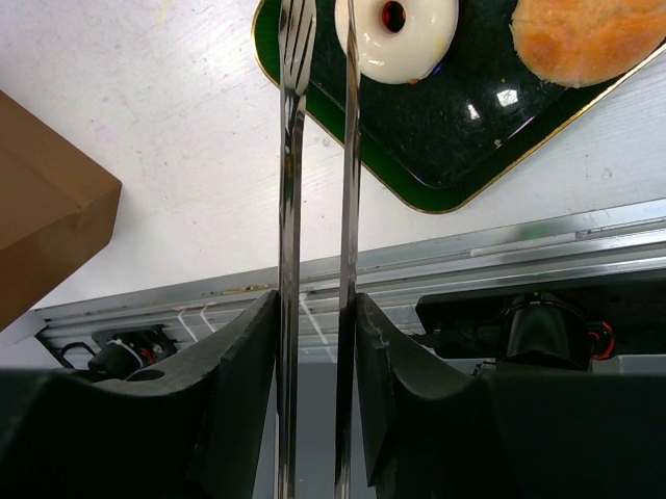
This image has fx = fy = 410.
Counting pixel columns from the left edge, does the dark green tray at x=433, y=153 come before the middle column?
No.

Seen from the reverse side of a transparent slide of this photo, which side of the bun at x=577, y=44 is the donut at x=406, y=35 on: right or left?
Right.

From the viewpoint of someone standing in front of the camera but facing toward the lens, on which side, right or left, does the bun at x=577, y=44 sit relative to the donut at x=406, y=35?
Left.

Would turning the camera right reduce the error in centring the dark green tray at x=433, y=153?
Yes.

